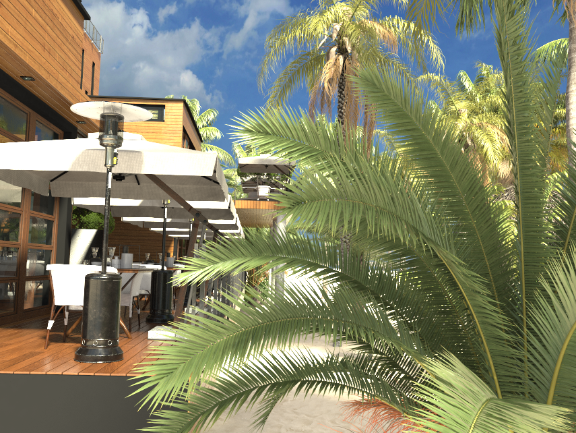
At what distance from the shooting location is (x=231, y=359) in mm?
3099

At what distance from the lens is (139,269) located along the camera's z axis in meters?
6.35

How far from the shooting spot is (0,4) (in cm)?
666

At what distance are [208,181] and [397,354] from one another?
4035 millimetres

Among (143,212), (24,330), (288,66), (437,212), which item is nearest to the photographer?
(437,212)

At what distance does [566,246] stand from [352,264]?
4.85ft

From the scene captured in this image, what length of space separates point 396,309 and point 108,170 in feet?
8.84

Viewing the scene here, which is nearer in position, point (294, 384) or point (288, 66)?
point (294, 384)

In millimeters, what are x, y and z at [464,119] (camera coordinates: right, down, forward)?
(5892, -3252, 20024)

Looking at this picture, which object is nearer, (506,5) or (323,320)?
(506,5)

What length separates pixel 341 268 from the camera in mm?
4539

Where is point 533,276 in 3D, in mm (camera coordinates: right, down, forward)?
(1574, 382, 3854)

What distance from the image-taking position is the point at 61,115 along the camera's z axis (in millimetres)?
8902

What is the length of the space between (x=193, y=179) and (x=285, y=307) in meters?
4.70

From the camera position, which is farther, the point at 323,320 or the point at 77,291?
the point at 77,291

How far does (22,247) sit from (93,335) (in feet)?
11.8

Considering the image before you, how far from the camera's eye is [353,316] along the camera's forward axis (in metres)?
3.64

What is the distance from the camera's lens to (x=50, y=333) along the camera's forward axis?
6.68m

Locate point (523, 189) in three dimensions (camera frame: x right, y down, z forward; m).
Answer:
(1.44, -0.16, 3.67)

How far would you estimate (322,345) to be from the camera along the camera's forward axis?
1989 cm

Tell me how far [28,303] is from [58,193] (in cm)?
164

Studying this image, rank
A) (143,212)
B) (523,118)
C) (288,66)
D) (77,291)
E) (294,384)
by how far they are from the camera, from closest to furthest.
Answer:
1. (523,118)
2. (294,384)
3. (77,291)
4. (143,212)
5. (288,66)

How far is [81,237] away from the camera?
10.8 metres
